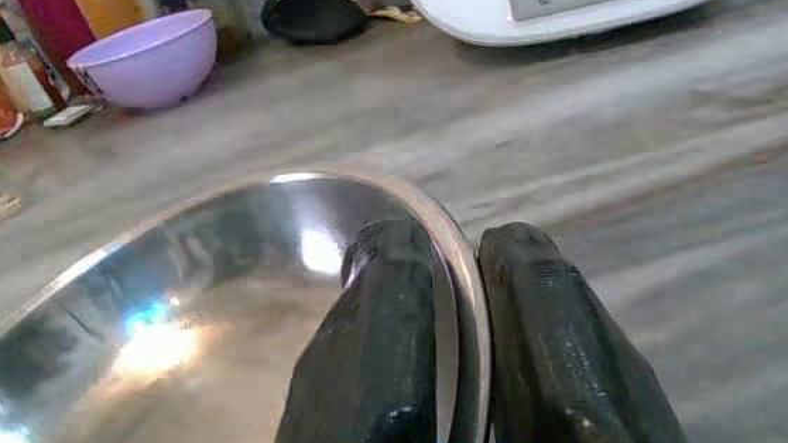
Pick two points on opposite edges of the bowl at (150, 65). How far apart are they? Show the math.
Physical size ≈ 11.7 cm
Endpoints: (87, 87), (216, 44)
Size in pixels = √((216 − 87)² + (87 − 44)²) = 136 px
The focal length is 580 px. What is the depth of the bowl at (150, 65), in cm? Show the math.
Depth = focal length × physical size ÷ size in pixels = 580 × 11.7 ÷ 136 = 49.9 cm
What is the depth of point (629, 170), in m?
0.26
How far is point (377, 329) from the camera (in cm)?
6.8
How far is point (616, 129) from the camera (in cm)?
29.0
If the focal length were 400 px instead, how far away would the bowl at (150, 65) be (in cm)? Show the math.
Depth = focal length × physical size ÷ size in pixels = 400 × 11.7 ÷ 136 = 34.4 cm
